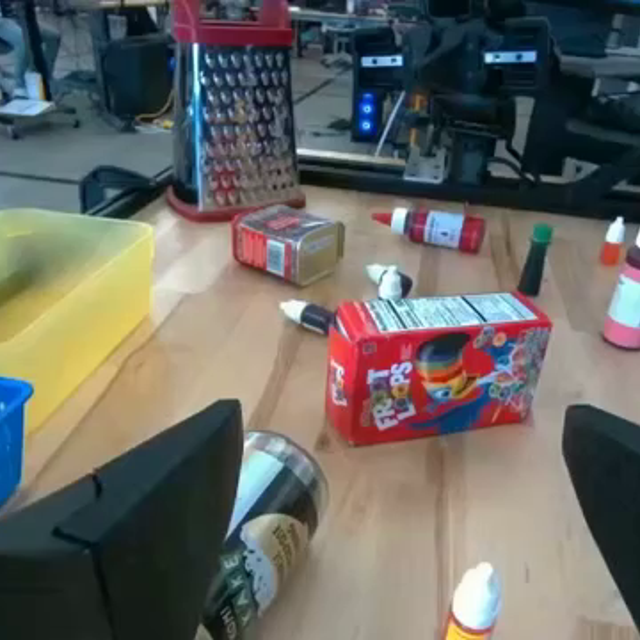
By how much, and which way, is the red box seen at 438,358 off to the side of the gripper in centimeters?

3.3 right

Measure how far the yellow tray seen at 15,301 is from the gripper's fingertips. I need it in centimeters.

37.3

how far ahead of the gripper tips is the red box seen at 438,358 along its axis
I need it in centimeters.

17.8

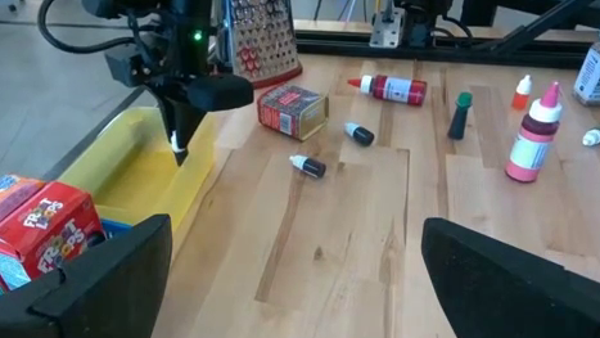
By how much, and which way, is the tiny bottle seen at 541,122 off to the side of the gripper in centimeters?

25.4 right

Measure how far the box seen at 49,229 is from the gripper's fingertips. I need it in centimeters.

25.6

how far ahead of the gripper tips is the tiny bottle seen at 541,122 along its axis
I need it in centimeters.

28.2

